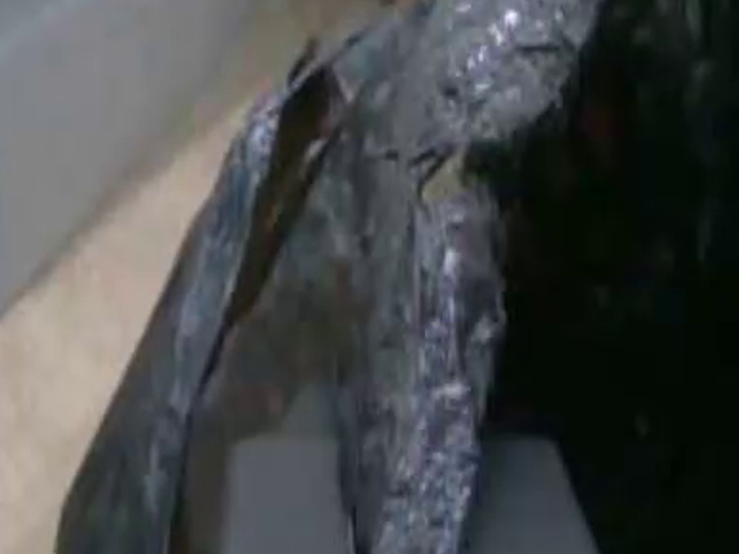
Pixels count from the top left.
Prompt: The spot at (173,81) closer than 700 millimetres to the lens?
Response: no

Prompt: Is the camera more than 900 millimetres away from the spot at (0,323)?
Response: no

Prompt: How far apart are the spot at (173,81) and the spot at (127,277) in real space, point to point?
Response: roughly 178 millimetres

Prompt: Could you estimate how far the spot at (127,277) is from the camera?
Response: roughly 782 millimetres

